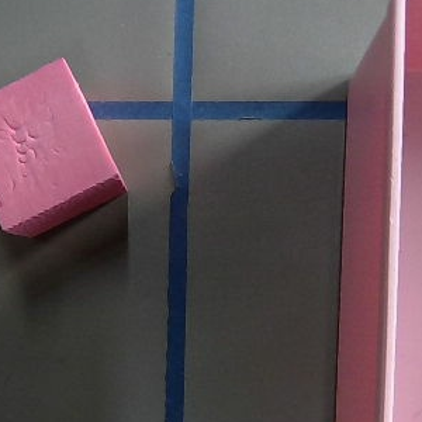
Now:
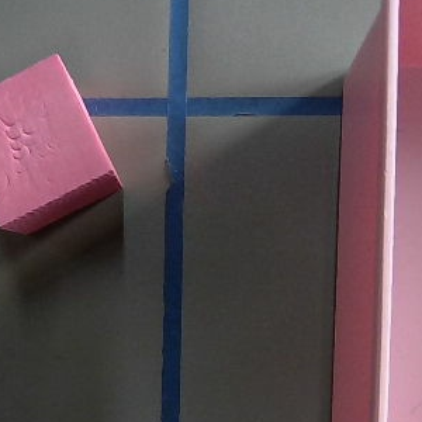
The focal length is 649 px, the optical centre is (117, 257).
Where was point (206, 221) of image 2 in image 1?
[210, 225]
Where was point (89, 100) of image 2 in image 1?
[93, 103]
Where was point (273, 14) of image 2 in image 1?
[278, 18]
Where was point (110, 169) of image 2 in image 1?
[115, 173]
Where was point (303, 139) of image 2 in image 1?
[307, 144]
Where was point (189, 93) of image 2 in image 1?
[193, 97]
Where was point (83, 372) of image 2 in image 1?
[87, 375]
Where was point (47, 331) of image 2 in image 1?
[51, 334]
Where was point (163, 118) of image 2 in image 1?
[168, 122]
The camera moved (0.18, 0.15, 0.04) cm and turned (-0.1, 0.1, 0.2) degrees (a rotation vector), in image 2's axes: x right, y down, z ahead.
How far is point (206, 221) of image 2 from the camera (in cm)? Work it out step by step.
In image 1: (210, 225)
Lens distortion: small
Without the rotation = (210, 225) rotated by (0.1, -0.1, -0.2) degrees = (209, 224)
Parallax in x = 209 − 206 = 3 px, too small to triangulate
Estimated depth ≈ 35.3 cm
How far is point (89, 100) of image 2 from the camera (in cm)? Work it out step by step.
In image 1: (93, 103)
Lens distortion: small
Without the rotation = (93, 103) rotated by (0.1, -0.1, -0.2) degrees = (91, 102)
Parallax in x = 91 − 89 = 2 px, too small to triangulate
Estimated depth ≈ 36.1 cm
